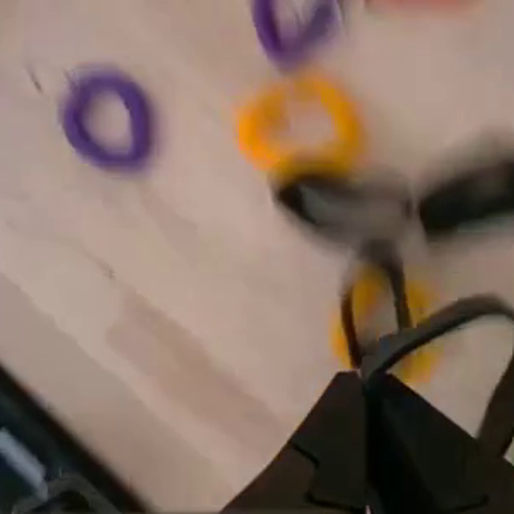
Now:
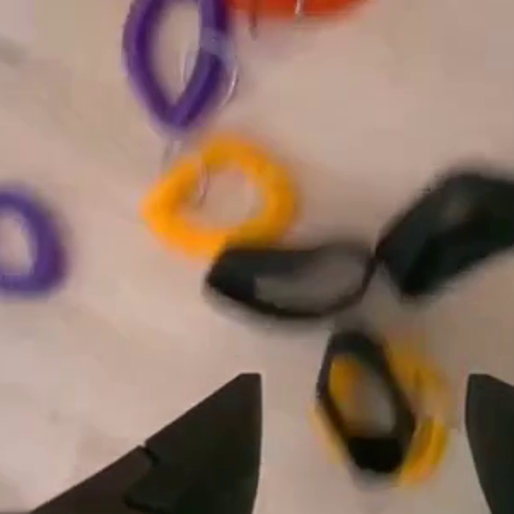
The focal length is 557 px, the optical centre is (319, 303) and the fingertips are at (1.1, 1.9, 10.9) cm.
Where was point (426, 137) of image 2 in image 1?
[480, 111]
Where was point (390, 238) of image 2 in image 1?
[429, 183]
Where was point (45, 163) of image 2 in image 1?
[159, 61]
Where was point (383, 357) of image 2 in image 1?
[400, 283]
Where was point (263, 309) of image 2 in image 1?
[308, 220]
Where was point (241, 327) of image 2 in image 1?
[288, 230]
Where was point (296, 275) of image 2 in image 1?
[341, 198]
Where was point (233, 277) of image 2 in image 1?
[290, 189]
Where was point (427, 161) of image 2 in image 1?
[478, 130]
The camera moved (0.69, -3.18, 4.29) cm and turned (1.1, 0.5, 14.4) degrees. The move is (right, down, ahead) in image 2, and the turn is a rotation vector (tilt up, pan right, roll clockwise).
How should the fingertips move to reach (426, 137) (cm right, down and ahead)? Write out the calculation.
Same point in image 1: (480, 111)
Lens distortion: small
Without the rotation = (480, 111) rotated by (-1.1, -0.5, -14.4) degrees = (423, 90)
Shift in y = 90 - 137 = -47 px
Pixels from centre = 90 - 303 = -213 px
Depth = (focal length * move down - pixels from centre * move ahead) / shift = (557 * (-3.18) - (-213) * 4.29) / (-47) = (-1771.26 - (-913.77)) / (-47) = -857.49 / (-47) = 18.2 cm
Right of the camera = (x - centre x) * depth / focal length = (426 - 319) * 18.2 / 557 = 3.5 cm
Down from the camera = (y - centre y) * depth / focal length = (137 - 303) * 18.2 / 557 = -5.4 cm
From the fingertips = (right, down, depth) - fingertips = (3.5, -5.4, 18.2) - (1.1, 1.9, 10.9) = (2.4, -7.3, 7.3) cm
If I closed now, would that point be between the fingertips? no
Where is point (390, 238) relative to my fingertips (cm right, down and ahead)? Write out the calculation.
Same point in image 1: (429, 183)
Lens distortion: small
Without the rotation = (429, 183) rotated by (-1.1, -0.5, -14.4) degrees = (392, 171)
Shift in y = 171 - 238 = -67 px
Pixels from centre = 171 - 303 = -132 px
Depth = (focal length * move down - pixels from centre * move ahead) / shift = (557 * (-3.18) - (-132) * 4.29) / (-67) = (-1771.26 - (-566.28)) / (-67) = -1204.98 / (-67) = 18.0 cm
Right of the camera = (x - centre x) * depth / focal length = (390 - 319) * 18.0 / 557 = 2.3 cm
Down from the camera = (y - centre y) * depth / focal length = (238 - 303) * 18.0 / 557 = -2.1 cm
From the fingertips = (right, down, depth) - fingertips = (2.3, -2.1, 18.0) - (1.1, 1.9, 10.9) = (1.2, -4.0, 7.1) cm
If I closed now, would that point be between the fingertips? no
